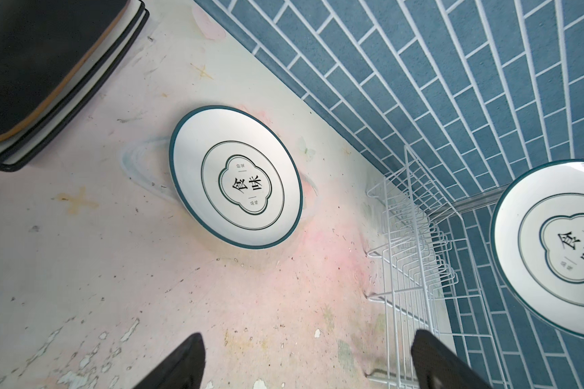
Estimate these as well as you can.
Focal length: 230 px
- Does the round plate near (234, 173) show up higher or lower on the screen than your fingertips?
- In the 2D image, the round plate near (234, 173) appears higher than the fingertips.
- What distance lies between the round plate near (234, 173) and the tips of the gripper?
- That's about 24.5 cm.
